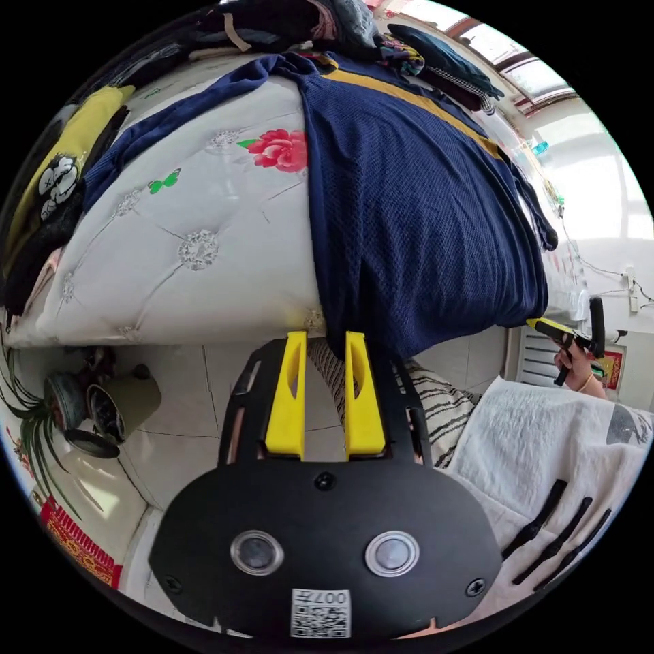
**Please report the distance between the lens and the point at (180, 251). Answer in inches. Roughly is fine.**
5 in

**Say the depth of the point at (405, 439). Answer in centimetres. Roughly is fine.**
6 cm

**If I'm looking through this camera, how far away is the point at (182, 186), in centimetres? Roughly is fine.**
12 cm

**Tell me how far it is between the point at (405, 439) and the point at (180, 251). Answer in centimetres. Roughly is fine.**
19 cm

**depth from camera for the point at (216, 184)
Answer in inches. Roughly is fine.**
5 in

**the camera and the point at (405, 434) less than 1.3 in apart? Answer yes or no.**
no

